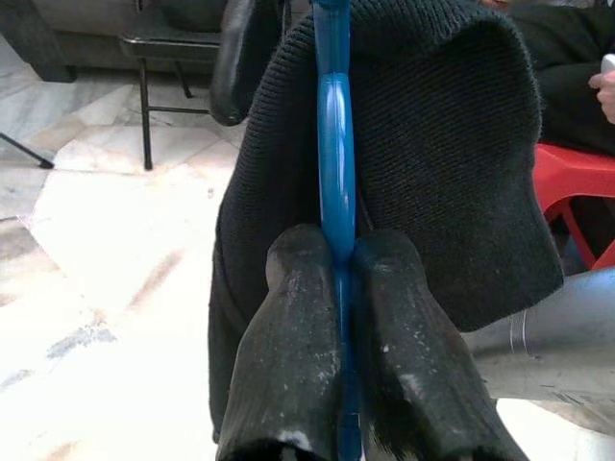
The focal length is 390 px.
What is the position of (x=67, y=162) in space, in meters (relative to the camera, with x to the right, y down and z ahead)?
(-0.721, -0.218, 1.153)

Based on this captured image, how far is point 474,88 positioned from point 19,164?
1384 mm

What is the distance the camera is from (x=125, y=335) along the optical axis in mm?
841

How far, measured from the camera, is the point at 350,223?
94mm

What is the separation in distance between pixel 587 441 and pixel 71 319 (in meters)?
1.135

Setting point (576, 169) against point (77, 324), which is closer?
point (576, 169)

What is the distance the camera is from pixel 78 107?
4.358 feet

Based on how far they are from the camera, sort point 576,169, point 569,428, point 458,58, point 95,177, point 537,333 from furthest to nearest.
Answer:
point 95,177 > point 569,428 > point 576,169 > point 537,333 > point 458,58

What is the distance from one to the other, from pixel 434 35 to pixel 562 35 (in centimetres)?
76.6

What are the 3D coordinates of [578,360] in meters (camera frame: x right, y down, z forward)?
(0.182, 0.084, 0.256)

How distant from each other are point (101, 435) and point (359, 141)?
84.1 cm

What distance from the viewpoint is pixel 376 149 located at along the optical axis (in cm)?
10.6

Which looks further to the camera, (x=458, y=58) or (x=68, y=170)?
(x=68, y=170)

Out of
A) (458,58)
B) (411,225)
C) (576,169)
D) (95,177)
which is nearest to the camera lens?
(458,58)

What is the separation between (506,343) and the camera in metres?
0.296

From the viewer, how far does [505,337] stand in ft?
0.972

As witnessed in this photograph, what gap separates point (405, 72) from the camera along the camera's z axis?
0.318ft

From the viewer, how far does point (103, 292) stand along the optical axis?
2.953 feet

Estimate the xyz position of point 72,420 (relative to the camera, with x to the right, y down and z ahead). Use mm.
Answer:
(-450, 356, 738)

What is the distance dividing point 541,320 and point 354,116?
0.815ft

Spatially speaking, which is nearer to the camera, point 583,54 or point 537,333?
point 537,333

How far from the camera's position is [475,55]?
9.4 cm

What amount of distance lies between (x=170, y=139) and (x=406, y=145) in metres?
1.259
